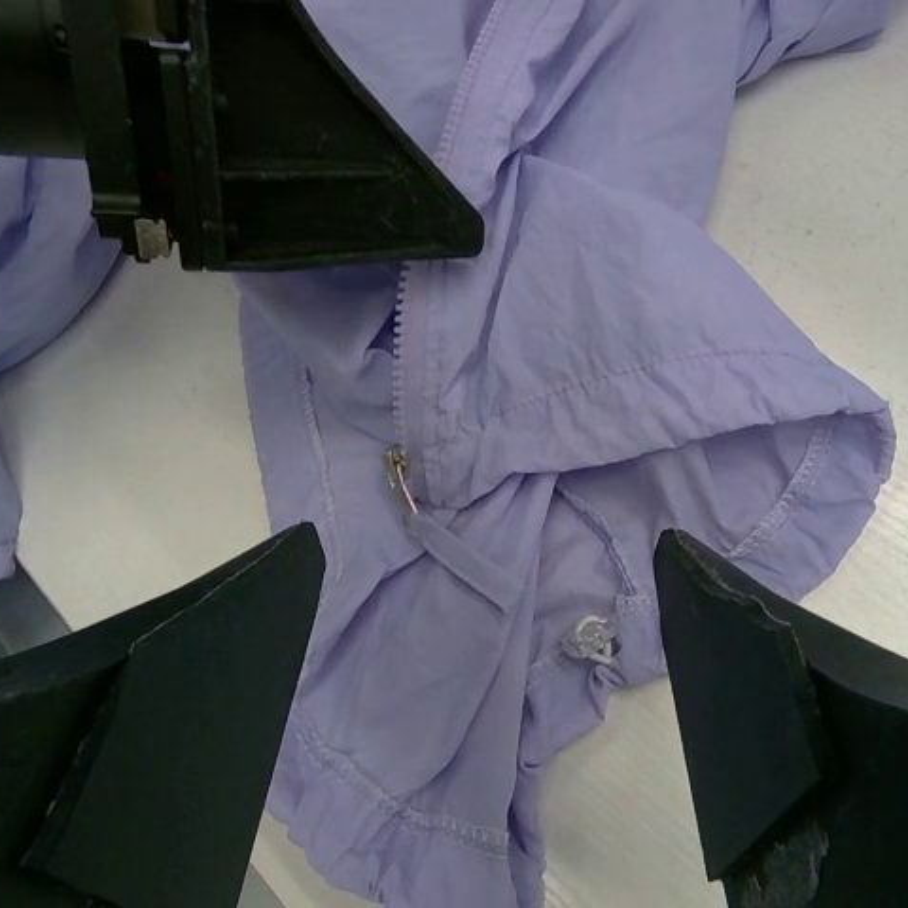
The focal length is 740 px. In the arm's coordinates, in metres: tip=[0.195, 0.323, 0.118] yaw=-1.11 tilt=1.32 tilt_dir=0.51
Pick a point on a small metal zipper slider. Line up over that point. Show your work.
Small metal zipper slider: at (396, 462)
Spot straight below the gripper: (551, 639)
Gap right in the image ≈ -0.050 m
Gap up in the image ≈ 0.057 m
Image right, in the arm's axes = (cos(yaw), sin(yaw)) = (cos(-1.11), sin(-1.11)) = (0.445, -0.896)
Image up, in the arm's axes = (-sin(yaw), cos(yaw)) = (0.896, 0.445)
Move = gap right * image right + gap up * image up = -0.050 * (0.445, -0.896) + 0.057 * (0.896, 0.445) = (0.029, 0.070) m
New position = tip + move = (0.195, 0.323) + (0.029, 0.070) = (0.224, 0.393) m
Distance to move = sqrt(0.029^2 + 0.070^2) = 0.076 m
Lined up before the move (within 0.02 m)? 0.076 >= 0.02, so no
